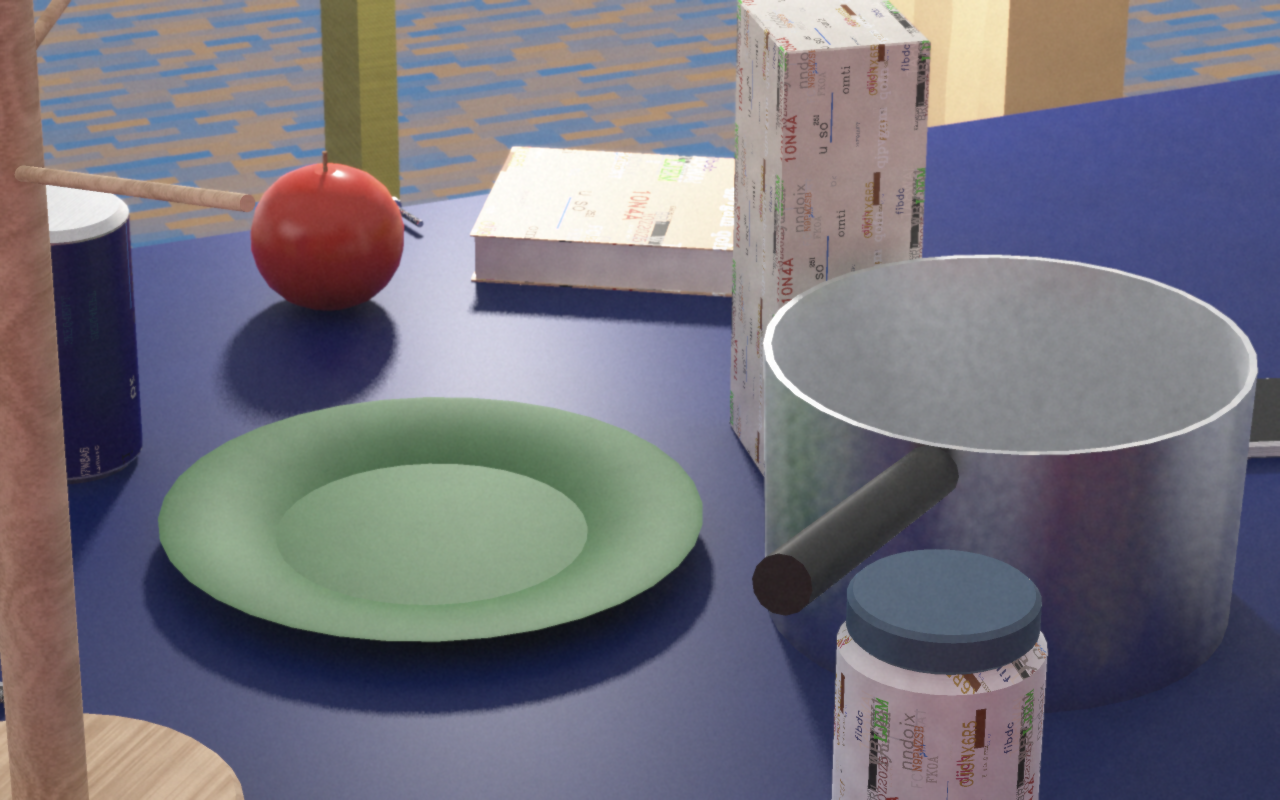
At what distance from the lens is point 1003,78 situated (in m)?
2.66

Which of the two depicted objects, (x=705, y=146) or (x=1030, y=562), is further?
(x=705, y=146)

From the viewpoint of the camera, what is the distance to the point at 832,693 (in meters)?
1.40

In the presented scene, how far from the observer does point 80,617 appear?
1.45 metres

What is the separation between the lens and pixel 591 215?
179.2 cm

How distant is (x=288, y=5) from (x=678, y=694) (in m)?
3.87

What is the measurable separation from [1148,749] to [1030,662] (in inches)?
8.10

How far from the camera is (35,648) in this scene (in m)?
1.25

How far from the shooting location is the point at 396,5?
16.931 feet

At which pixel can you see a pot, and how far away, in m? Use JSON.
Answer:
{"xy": [1023, 387], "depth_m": 1.532}

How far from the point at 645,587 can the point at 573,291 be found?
1.143ft

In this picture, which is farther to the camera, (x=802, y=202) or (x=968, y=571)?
(x=802, y=202)

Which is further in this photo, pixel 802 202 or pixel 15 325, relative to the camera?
pixel 802 202

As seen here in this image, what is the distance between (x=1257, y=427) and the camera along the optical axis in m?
1.61

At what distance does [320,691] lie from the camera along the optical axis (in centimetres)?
139.5

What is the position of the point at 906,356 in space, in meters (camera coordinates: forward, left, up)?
(1.521, -0.116, 0.019)

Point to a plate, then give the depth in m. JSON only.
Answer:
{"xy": [430, 519], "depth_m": 1.525}

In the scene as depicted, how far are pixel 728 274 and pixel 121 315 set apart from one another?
0.35m

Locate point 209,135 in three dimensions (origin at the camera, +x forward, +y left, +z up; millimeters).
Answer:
(4660, 574, 353)
